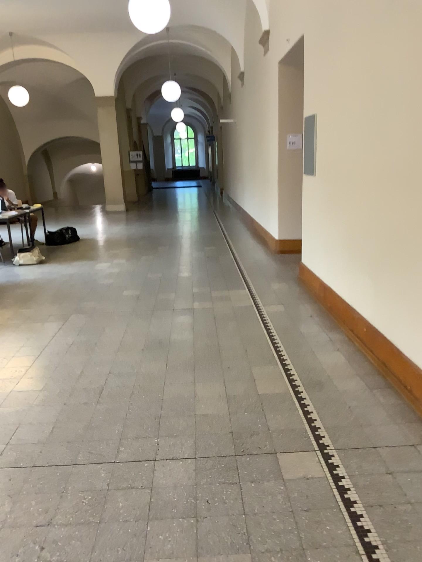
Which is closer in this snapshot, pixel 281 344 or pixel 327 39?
pixel 281 344

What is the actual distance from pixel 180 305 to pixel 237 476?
8.85 feet

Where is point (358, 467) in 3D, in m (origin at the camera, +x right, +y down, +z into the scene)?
(0.69, 0.90, 2.19)

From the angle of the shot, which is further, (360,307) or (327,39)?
(327,39)

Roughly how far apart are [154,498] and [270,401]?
3.34 feet

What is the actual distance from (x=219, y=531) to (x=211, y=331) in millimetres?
2243

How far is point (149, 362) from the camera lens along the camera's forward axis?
11.4 ft

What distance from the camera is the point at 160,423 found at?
264 centimetres

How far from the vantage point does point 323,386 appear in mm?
2994

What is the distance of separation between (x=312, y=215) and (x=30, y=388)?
10.7ft

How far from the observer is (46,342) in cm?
389

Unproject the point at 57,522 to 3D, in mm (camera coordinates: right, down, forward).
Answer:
(-634, 1028, 1942)

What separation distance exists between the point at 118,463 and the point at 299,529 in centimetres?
92

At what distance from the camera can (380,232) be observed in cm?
318

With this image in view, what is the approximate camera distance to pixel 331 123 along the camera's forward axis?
4098 mm

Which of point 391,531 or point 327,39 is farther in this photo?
point 327,39

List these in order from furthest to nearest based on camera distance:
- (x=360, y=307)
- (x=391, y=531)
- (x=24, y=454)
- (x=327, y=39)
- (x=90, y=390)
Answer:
1. (x=327, y=39)
2. (x=360, y=307)
3. (x=90, y=390)
4. (x=24, y=454)
5. (x=391, y=531)

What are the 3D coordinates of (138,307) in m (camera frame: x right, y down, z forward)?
(-0.72, 0.33, 4.73)

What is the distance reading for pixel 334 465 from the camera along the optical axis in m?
2.22

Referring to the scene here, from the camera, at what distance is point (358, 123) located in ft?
11.3

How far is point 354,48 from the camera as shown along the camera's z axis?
3445 mm

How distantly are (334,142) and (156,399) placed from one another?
2664 mm

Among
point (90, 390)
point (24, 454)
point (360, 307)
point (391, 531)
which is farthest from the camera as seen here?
point (360, 307)
